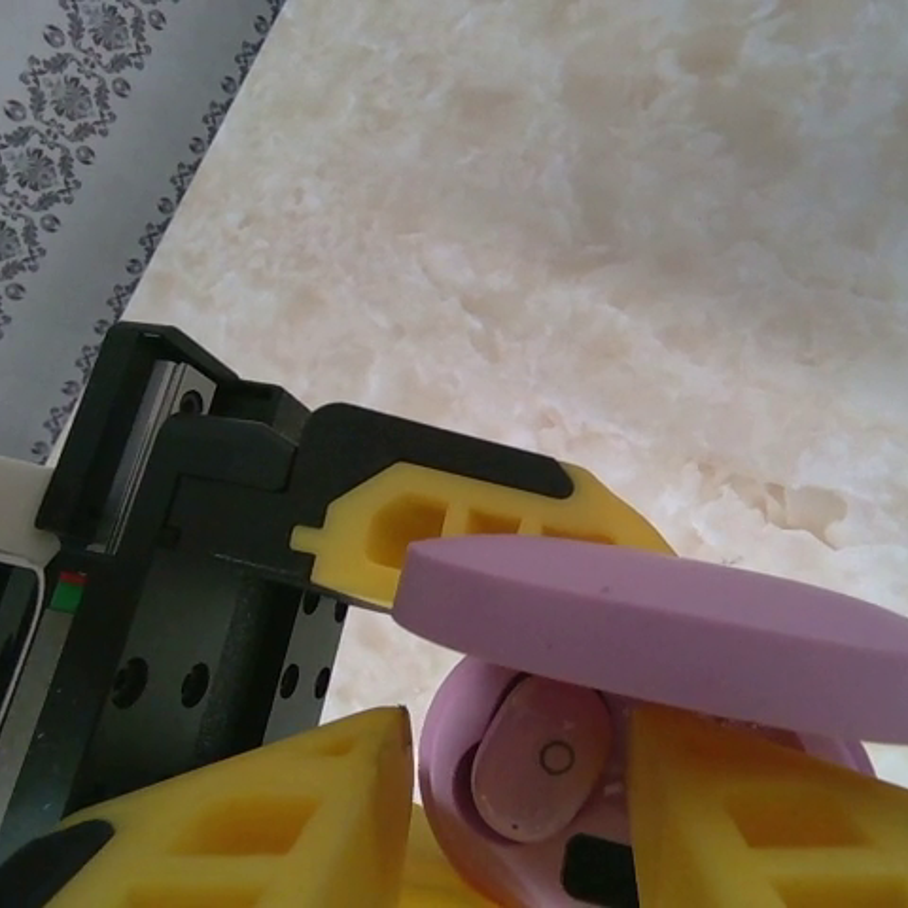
<question>What lateral offset separates the pink-purple earbud @ x=543, y=763 from the gripper's fingertips? Measure in mm. Roughly is fine.</question>
<answer>3 mm right</answer>
<question>Q: fingertip offset to the pink-purple charging case @ x=447, y=750 in gripper frame? Measure in mm. Roughly is fine.</question>
<answer>10 mm left, 6 mm down, 4 mm forward</answer>
